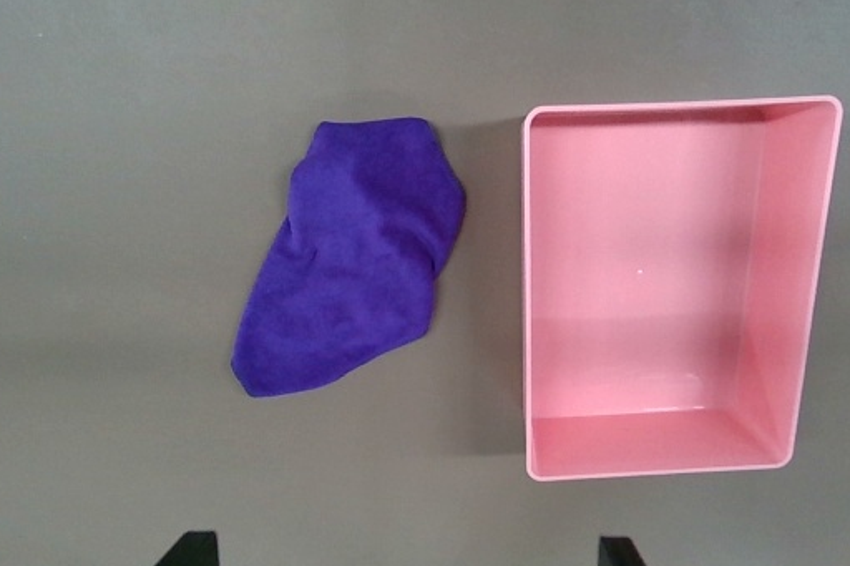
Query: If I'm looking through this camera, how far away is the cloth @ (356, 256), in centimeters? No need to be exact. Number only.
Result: 60
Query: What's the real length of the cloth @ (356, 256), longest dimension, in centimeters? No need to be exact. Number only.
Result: 28
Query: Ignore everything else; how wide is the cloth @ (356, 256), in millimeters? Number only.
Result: 155
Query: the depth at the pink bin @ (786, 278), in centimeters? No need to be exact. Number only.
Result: 56
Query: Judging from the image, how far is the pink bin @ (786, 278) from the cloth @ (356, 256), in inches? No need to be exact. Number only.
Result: 15
